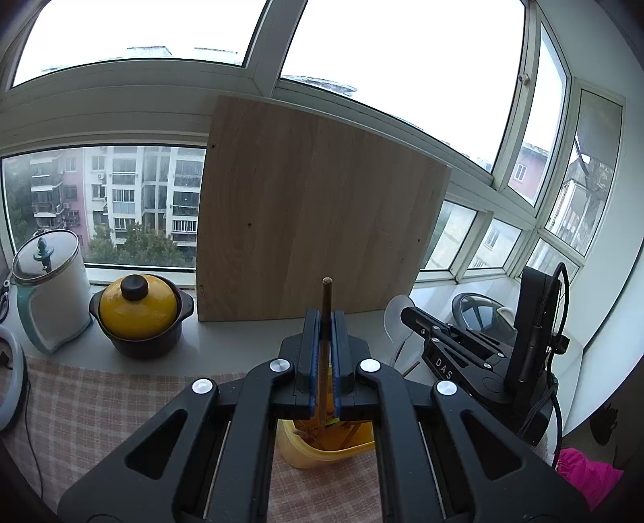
[INFO] closer to camera (the spot at pixel (431, 245) vs the spot at pixel (215, 168)): spot at pixel (215, 168)
[INFO] the spot at pixel (289, 89)-to-spot at pixel (457, 67) depth gap (inches): 4.3
[INFO] camera-to-spot at pixel (207, 322) distance (inches): 17.6
